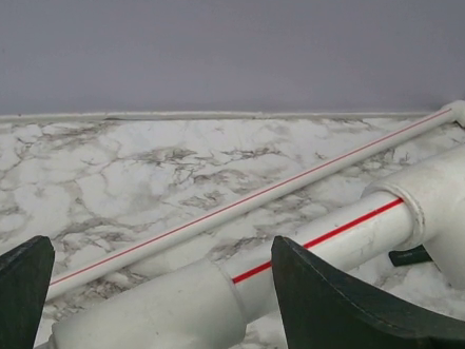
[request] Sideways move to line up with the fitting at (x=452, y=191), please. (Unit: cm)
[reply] Right by 12.4 cm
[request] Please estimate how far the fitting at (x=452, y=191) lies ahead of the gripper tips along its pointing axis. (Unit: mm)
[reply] 32 mm
